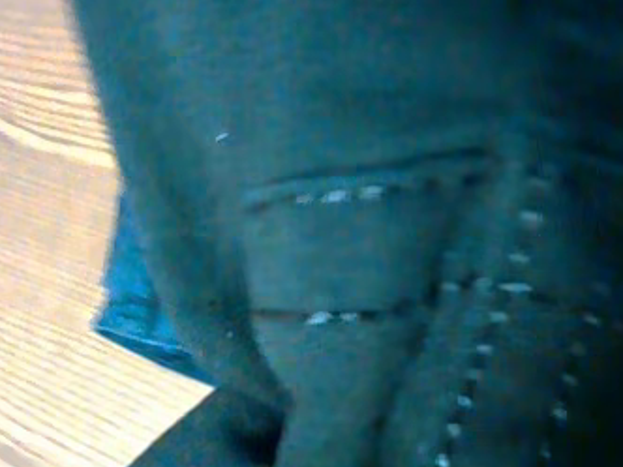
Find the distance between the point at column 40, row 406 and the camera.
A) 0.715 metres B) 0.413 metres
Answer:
B) 0.413 metres
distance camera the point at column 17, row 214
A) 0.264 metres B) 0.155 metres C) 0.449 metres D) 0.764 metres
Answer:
C) 0.449 metres
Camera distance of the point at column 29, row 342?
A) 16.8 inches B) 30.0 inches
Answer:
A) 16.8 inches
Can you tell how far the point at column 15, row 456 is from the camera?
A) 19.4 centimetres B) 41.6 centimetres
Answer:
B) 41.6 centimetres
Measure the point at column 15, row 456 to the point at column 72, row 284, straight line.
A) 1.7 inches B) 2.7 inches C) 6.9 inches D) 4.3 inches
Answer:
D) 4.3 inches
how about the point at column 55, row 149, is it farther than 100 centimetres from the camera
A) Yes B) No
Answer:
B) No
